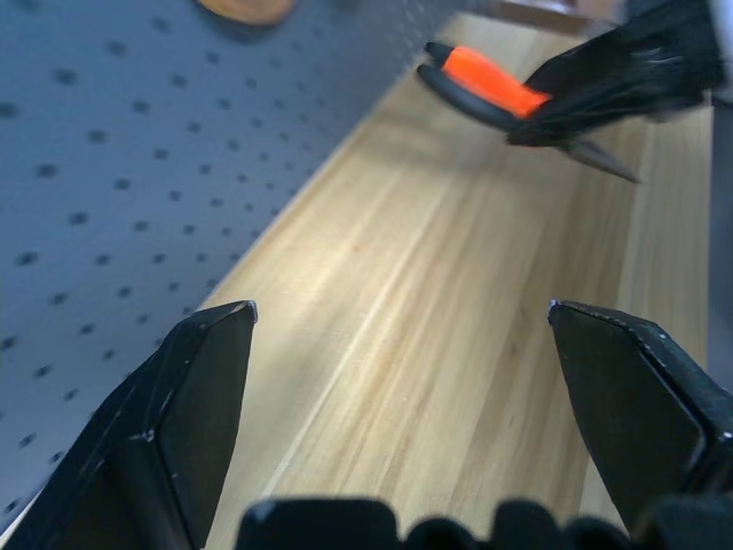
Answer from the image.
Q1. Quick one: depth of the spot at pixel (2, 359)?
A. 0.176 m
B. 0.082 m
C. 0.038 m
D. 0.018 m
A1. A

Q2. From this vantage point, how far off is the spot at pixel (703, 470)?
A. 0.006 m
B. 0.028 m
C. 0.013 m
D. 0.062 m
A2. D

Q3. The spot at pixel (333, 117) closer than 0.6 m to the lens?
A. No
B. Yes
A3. B

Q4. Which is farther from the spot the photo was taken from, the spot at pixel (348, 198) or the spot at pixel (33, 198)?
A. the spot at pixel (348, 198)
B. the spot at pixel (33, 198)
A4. A

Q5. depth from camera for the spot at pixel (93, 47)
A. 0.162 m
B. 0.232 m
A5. A

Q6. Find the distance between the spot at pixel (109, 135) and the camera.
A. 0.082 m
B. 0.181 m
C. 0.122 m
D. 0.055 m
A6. B

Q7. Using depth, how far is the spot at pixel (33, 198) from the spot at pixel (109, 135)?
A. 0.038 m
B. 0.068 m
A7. A

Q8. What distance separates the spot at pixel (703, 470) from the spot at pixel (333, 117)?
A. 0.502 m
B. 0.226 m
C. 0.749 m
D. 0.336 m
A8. D

